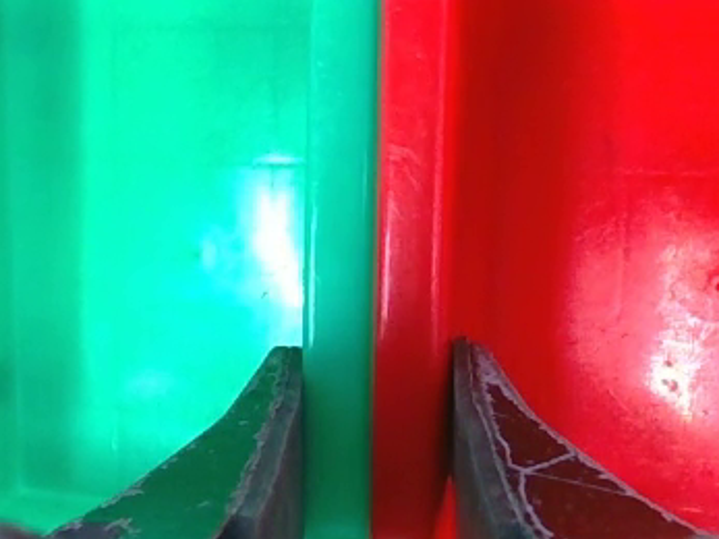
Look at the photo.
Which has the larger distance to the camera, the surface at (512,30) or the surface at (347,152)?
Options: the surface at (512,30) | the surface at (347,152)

the surface at (512,30)

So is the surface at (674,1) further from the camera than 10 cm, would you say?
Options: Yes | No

Yes

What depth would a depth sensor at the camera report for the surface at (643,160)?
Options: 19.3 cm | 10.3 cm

19.3 cm

